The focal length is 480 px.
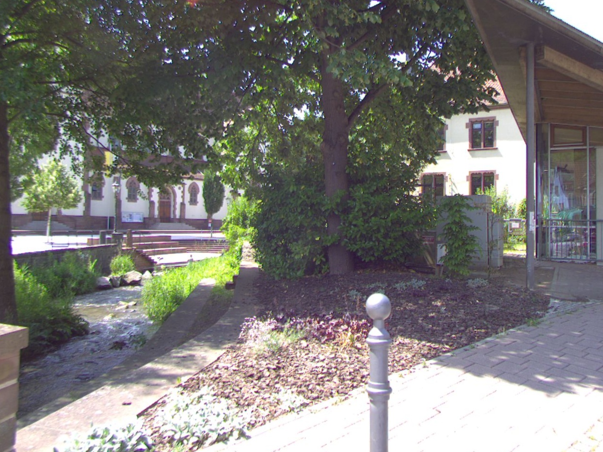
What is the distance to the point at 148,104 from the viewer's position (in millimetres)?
10710

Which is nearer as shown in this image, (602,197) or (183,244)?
(602,197)

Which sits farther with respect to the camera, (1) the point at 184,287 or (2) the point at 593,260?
(1) the point at 184,287

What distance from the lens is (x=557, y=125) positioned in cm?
1262

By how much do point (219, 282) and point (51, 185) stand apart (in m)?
22.7

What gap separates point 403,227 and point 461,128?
23.6 metres

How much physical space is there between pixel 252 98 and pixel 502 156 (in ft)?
69.8

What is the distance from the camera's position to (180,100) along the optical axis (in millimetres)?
11833

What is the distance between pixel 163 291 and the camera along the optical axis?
15.5m

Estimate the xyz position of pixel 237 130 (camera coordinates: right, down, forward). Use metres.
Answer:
(-1.95, -2.79, 14.38)

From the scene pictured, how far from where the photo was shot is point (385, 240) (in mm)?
9138

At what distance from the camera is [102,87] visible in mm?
12306

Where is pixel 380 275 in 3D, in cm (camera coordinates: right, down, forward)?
(146, 88, 890)

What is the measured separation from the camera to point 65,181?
3386 cm

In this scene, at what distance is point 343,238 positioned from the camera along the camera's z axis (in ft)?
32.4

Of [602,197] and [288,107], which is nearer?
[602,197]

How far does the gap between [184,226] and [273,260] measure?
162ft

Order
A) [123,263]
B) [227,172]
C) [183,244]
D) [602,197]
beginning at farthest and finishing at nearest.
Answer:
[183,244] → [123,263] → [227,172] → [602,197]

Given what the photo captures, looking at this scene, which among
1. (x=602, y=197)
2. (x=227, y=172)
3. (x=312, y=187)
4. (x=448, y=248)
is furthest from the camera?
(x=227, y=172)

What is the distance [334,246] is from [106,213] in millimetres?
48835

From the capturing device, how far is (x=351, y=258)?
9.86 metres

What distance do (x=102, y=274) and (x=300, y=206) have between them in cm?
1816

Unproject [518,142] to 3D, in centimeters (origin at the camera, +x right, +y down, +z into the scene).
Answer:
(1315, -491, 2876)
